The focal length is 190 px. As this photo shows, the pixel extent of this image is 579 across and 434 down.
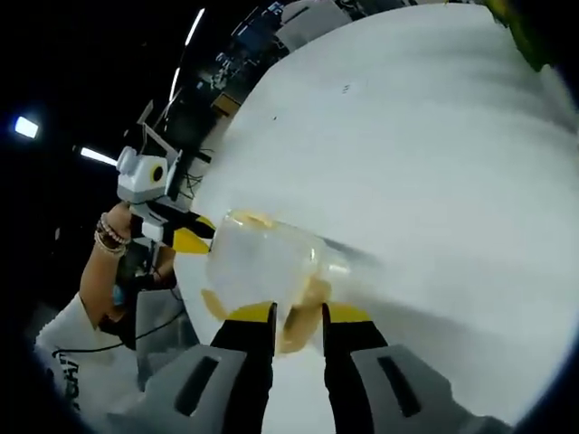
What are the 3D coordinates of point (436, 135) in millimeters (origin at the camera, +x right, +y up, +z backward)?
(151, 91, -151)

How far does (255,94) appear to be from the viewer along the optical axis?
75.4 centimetres

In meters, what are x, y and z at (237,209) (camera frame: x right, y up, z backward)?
(-0.129, 0.023, -0.403)

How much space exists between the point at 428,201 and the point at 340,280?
116 millimetres

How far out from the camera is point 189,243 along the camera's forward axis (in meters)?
0.20

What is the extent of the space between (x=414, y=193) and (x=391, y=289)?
0.09m

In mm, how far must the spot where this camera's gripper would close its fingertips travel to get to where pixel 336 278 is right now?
67

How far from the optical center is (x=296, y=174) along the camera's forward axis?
0.30 meters

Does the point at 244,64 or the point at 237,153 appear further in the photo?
the point at 244,64

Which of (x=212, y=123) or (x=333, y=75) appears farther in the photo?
(x=212, y=123)

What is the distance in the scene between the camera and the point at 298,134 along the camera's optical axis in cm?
33.7

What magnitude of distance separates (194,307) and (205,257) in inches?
5.67

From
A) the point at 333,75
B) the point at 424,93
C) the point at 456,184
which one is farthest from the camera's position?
the point at 333,75

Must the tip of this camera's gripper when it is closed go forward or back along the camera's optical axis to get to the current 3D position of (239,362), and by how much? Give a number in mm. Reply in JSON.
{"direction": "back", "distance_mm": 76}

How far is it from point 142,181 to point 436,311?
1.185 feet

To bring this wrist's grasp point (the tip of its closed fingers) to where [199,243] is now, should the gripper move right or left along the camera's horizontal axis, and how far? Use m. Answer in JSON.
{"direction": "left", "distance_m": 0.130}

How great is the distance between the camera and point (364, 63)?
0.28m

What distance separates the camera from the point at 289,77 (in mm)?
538

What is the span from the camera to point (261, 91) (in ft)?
2.33

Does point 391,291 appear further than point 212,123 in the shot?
No

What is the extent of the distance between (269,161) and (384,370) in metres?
0.38

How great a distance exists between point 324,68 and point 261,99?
1.071ft

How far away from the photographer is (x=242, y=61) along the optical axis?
12.315 ft

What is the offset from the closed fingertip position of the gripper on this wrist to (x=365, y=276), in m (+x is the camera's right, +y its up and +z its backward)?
(0.054, 0.002, -0.040)

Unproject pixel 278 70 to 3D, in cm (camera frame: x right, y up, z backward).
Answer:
(-8.8, 70.0, -69.9)

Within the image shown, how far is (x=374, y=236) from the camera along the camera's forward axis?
175 millimetres

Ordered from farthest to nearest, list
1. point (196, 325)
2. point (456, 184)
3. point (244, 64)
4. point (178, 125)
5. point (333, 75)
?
point (178, 125) > point (244, 64) > point (196, 325) > point (333, 75) > point (456, 184)
